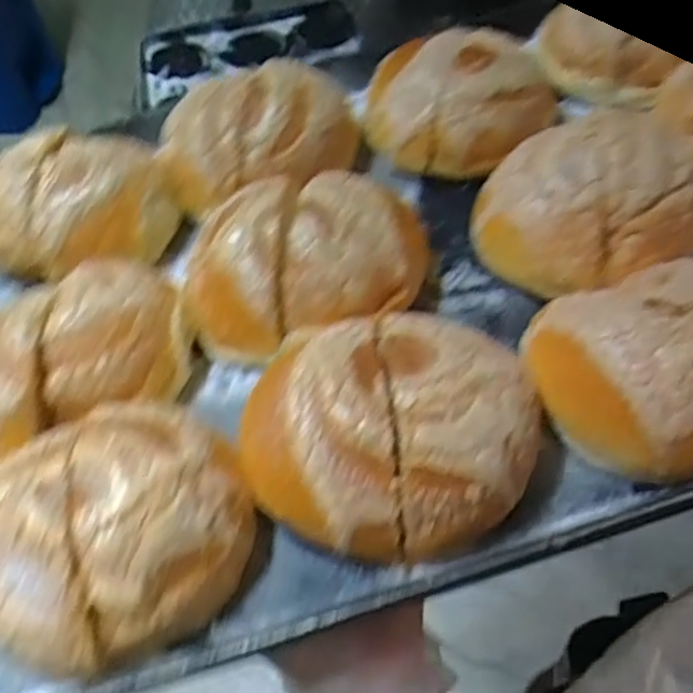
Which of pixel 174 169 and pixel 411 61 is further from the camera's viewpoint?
pixel 411 61

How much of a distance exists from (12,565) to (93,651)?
50 mm

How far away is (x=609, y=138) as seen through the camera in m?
0.393

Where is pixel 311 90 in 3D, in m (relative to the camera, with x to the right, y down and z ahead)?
(-0.024, -0.177, 0.485)

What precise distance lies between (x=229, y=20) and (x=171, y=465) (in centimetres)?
136.9

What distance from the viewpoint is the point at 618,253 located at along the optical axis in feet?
1.277

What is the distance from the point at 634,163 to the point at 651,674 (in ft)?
0.845

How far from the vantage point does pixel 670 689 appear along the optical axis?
27.1 cm

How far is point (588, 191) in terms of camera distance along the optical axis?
382 millimetres

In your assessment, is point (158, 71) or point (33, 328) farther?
point (158, 71)

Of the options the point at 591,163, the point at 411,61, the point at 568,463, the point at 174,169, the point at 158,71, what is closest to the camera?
the point at 568,463

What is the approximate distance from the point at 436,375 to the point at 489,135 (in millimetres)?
219

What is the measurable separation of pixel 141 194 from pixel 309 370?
0.219 meters

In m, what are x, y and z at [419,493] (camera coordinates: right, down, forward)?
(0.031, 0.064, 0.303)

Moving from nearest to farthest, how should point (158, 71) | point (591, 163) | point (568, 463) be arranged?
1. point (568, 463)
2. point (591, 163)
3. point (158, 71)

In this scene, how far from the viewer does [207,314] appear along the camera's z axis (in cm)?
40.0

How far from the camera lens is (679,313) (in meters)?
0.322

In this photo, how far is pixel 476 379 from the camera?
0.321 metres

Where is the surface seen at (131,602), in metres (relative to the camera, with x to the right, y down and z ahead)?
(-0.090, 0.107, 0.294)

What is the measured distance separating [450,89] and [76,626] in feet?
1.237

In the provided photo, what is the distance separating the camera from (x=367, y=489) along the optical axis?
0.305 m

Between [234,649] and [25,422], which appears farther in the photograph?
[25,422]

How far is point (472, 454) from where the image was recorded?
307mm
